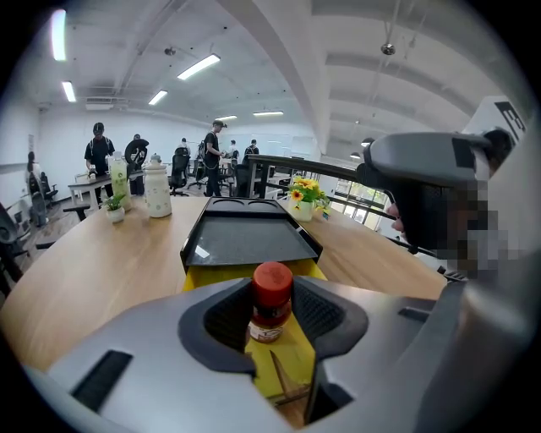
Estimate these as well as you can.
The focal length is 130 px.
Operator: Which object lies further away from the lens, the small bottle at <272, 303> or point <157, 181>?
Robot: point <157, 181>
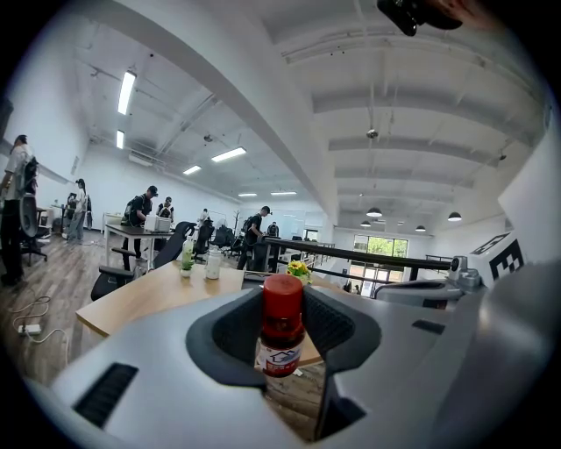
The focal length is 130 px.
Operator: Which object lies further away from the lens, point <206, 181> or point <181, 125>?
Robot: point <206, 181>
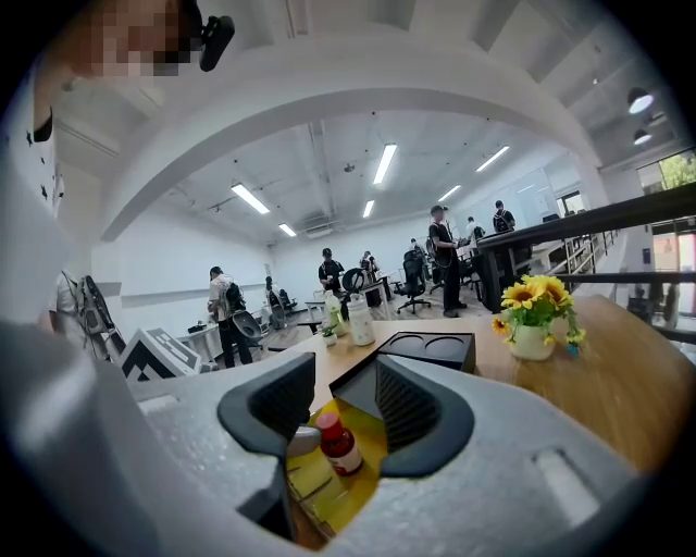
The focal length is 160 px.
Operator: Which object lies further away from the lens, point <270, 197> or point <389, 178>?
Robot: point <389, 178>
